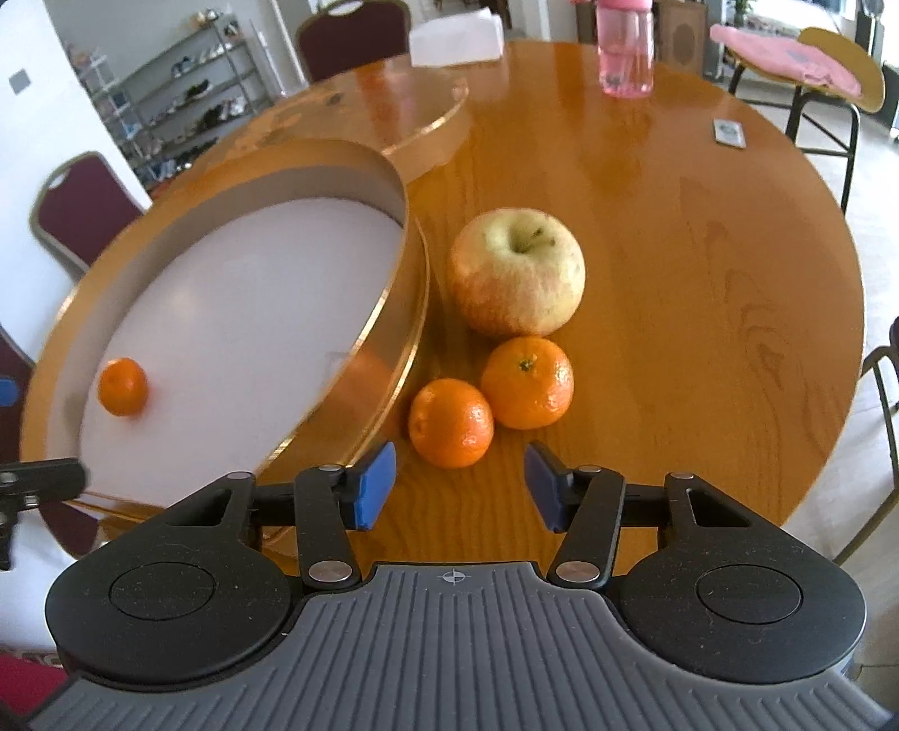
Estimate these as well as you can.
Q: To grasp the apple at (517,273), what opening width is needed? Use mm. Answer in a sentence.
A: The real-world width of the apple at (517,273) is close to 73 mm.
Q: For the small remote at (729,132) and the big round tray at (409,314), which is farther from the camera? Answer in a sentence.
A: Of the two, the small remote at (729,132) and the big round tray at (409,314), the farther is the small remote.
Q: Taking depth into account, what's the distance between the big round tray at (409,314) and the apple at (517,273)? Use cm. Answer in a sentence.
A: The distance from the big round tray at (409,314) to the apple at (517,273) is 5.7 cm.
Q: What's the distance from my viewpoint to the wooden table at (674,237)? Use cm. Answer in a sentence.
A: The z-distance from the camera to the wooden table at (674,237) is 28.7 cm.
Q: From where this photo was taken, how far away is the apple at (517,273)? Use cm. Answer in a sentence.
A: In this image, the depth of the apple at (517,273) is roughly 20.6 cm.
